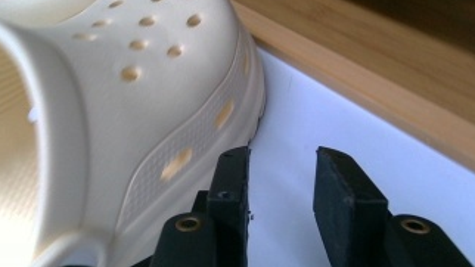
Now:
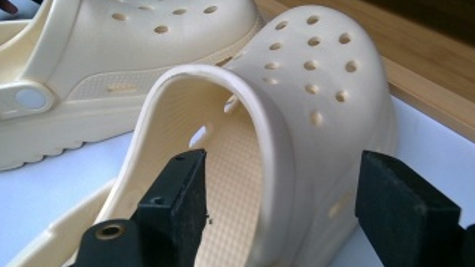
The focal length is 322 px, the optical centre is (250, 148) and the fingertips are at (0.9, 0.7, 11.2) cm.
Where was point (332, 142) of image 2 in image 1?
[151, 98]
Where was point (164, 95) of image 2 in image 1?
out of view
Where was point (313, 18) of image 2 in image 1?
out of view
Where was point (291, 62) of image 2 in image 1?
[126, 19]
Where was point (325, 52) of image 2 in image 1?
[167, 7]
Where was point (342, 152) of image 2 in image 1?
[168, 108]
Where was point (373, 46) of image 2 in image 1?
out of view
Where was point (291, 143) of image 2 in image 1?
[82, 99]
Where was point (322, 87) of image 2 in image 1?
[153, 43]
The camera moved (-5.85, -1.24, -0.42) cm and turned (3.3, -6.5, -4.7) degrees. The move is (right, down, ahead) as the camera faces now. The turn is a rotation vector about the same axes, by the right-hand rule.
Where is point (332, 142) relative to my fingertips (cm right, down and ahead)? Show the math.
Match in image 1: (151, 98)
Lens distortion: small
Without the rotation = (151, 98) rotated by (-3.3, 6.5, 4.7) degrees = (194, 112)
Shift in x = 194 − 332 = -138 px
Pixels from centre = 194 − 250 = -56 px
Depth = (focal length × move right − pixels from centre × move ahead) ÷ shift = (322 × (-5.85) − (-56) × (-0.42)) ÷ (-138) = (-1883.7 − 23.52) ÷ (-138) = -1907.22 ÷ (-138) = 13.8 cm
Right of the camera = (x − centre x) × depth ÷ focal length = (332 − 250) × 13.8 ÷ 322 = 3.5 cm
Down from the camera = (y − centre y) × depth ÷ focal length = (142 − 148) × 13.8 ÷ 322 = -0.3 cm
From the fingertips = (right, down, depth) − fingertips = (3.5, -0.3, 13.8) − (0.9, 0.7, 11.2) = (2.6, -1.0, 2.6) cm
Would the fingertips close on that exact spot? no
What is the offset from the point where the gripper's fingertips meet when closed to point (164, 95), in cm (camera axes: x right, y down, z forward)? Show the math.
Match in image 1: out of view, so can't triangulate
Depth by eye ≈ 13.4 cm
Right of the camera = (x − centre x) × depth ÷ focal length = (164 − 250) × 13.4 ÷ 322 = -3.6 cm
Down from the camera = (y − centre y) × depth ÷ focal length = (95 − 148) × 13.4 ÷ 322 = -2.2 cm
From the fingertips = (right, down, depth) − fingertips = (-3.6, -2.2, 13.4) − (0.9, 0.7, 11.2) = (-4.5, -2.9, 2.2) cm
Would the fingertips close on that exact spot? no
